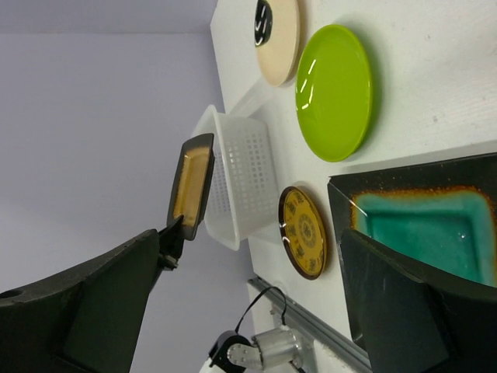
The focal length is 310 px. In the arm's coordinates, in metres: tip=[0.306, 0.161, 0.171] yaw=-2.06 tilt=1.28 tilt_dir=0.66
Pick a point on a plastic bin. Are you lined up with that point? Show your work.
Plastic bin: pixel (242, 203)
Going straight down, the gripper lands at: (488, 189)
Gap right in the image: about -0.328 m
Gap up in the image: about -0.165 m
Image right, in the arm's axes = (cos(yaw), sin(yaw)) = (cos(-2.06), sin(-2.06)) = (-0.470, -0.883)
Image up, in the arm's axes = (-sin(yaw), cos(yaw)) = (0.883, -0.470)
Move = gap right * image right + gap up * image up = -0.328 * (-0.470, -0.883) + (-0.165) * (0.883, -0.470) = (0.008, 0.367) m
Goal = tip + move = (0.306, 0.161) + (0.008, 0.367) = (0.314, 0.528) m
Length of the move = sqrt(0.008^2 + 0.367^2) = 0.367 m
Lined up (within 0.02 m)? 0.367 >= 0.02, so no
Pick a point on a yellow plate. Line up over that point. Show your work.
Yellow plate: pixel (300, 223)
Going straight down, the gripper lands at: (488, 189)
Gap right in the image: about -0.267 m
Gap up in the image: about -0.184 m
Image right, in the arm's axes = (cos(yaw), sin(yaw)) = (cos(-2.06), sin(-2.06)) = (-0.470, -0.883)
Image up, in the arm's axes = (-sin(yaw), cos(yaw)) = (0.883, -0.470)
Move = gap right * image right + gap up * image up = -0.267 * (-0.470, -0.883) + (-0.184) * (0.883, -0.470) = (-0.037, 0.322) m
Goal = tip + move = (0.306, 0.161) + (-0.037, 0.322) = (0.269, 0.483) m
Length of the move = sqrt((-0.037)^2 + 0.322^2) = 0.324 m
Lined up already (within 0.02 m)? 0.324 >= 0.02, so no
